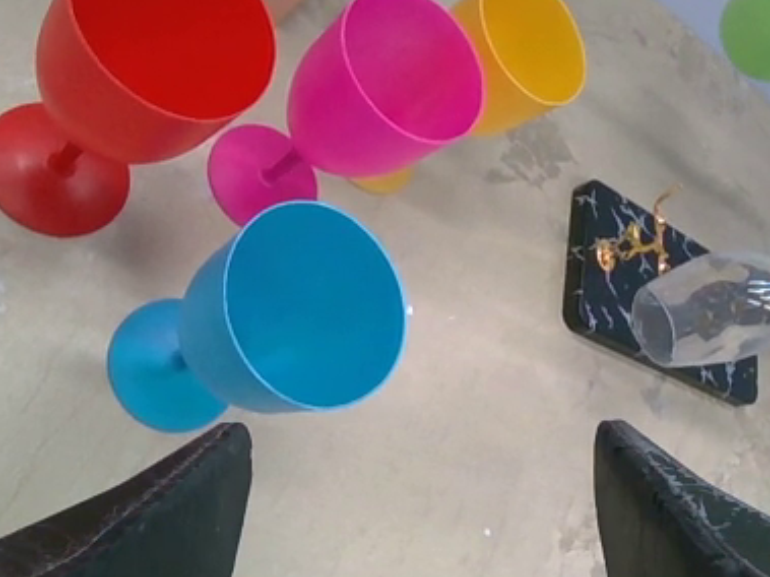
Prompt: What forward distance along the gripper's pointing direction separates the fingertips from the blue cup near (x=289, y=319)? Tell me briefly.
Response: Around 173 mm forward.

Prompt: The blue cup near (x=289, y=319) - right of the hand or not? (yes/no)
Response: No.

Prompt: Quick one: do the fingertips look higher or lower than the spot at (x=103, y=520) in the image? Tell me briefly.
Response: The fingertips are higher in the image.

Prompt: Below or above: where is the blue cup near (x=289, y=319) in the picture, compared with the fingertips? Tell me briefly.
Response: The blue cup near (x=289, y=319) appears above the fingertips in the picture.

